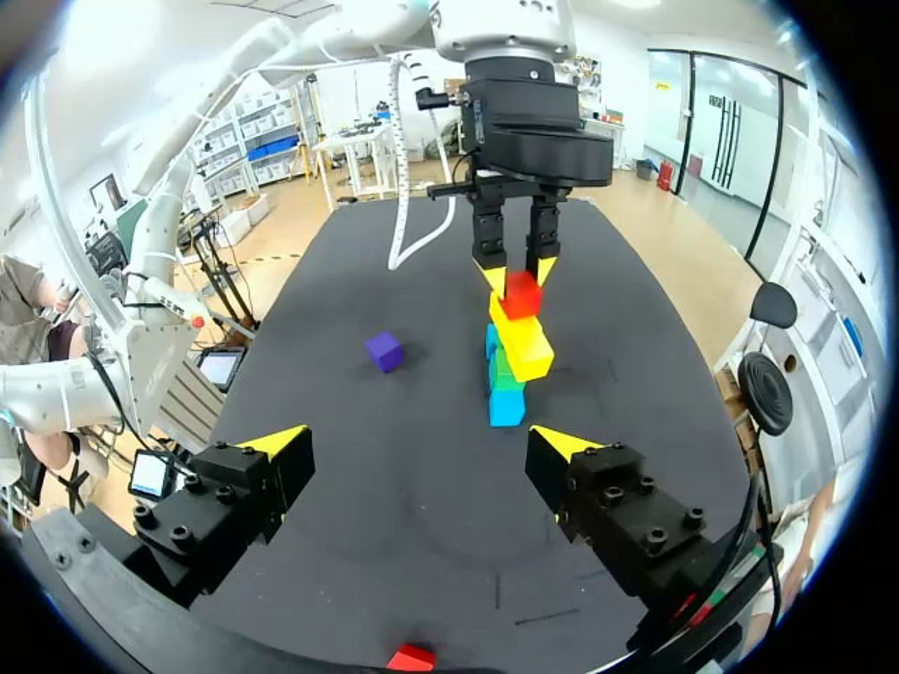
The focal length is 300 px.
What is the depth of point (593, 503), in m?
0.054
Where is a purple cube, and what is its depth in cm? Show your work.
Location: (382, 353)
Endpoints: (372, 338), (399, 365)
Apparent size = √((399 − 372)² + (365 − 338)²) = 38 px
Actual size ≈ 4.4 cm
Distance = focal length × actual size ÷ apparent size = 300 × 4.4 ÷ 38 = 34.7 cm
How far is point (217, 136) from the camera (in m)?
2.997
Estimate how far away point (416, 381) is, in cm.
33.2
